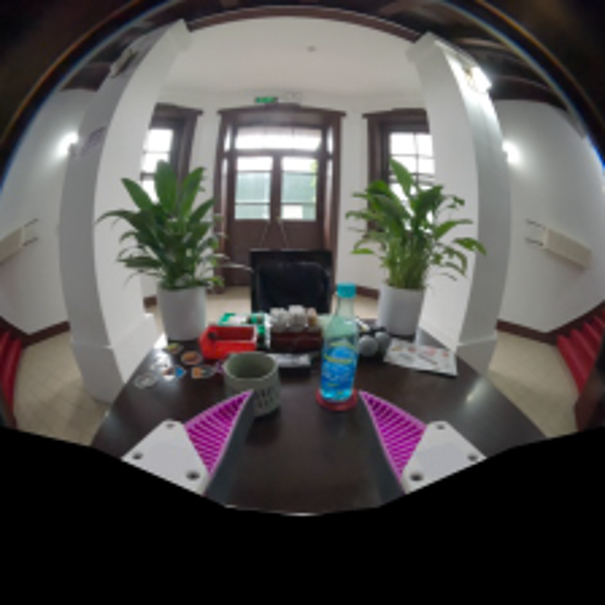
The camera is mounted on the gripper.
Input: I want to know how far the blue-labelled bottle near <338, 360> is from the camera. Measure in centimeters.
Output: Depth: 39.2 centimeters.
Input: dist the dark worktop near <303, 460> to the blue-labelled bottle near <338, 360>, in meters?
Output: The distance is about 0.180 meters.
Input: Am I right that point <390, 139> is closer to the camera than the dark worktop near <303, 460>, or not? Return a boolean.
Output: false
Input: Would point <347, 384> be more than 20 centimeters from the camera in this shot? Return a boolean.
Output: true
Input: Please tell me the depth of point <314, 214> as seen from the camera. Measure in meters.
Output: Roughly 4.372 meters.
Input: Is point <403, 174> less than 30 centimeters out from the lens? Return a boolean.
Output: false
